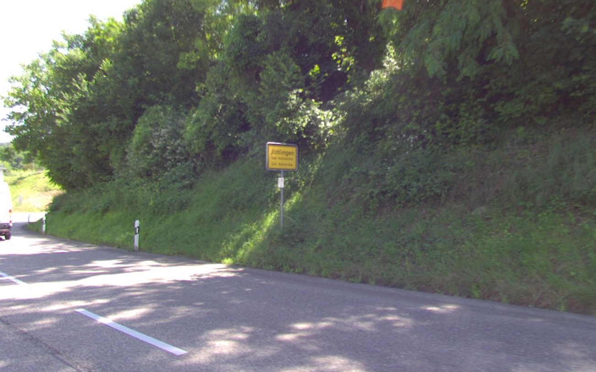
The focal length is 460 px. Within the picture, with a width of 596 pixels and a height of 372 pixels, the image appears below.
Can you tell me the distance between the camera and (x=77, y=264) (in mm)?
11640

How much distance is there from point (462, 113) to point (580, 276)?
203 inches

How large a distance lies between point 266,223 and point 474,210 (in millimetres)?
5818

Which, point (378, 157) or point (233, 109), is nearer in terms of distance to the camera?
point (378, 157)

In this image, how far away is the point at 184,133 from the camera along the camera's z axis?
22037 mm

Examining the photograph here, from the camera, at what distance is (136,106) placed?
27.3m

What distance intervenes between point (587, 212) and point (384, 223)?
3.91 m

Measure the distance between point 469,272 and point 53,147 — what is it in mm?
39706

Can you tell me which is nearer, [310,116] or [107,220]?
[310,116]

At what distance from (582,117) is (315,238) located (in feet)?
20.9

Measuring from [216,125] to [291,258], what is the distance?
1049cm

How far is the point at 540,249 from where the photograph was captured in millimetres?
7621

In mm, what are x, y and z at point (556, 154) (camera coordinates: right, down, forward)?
(4987, -590, 8926)

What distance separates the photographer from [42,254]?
48.0 ft

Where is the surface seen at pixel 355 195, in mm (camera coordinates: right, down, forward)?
(1456, 245, 11694)

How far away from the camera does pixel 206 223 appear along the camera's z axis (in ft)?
49.4

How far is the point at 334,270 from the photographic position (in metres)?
9.63

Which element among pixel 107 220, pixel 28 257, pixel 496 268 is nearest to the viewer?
pixel 496 268

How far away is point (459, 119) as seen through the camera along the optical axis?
11624 mm

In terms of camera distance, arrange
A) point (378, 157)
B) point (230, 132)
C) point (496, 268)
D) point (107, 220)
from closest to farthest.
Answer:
point (496, 268), point (378, 157), point (230, 132), point (107, 220)

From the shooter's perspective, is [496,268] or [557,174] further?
[557,174]

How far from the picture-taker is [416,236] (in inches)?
368

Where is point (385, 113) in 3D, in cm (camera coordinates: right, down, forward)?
(269, -217, 1423)
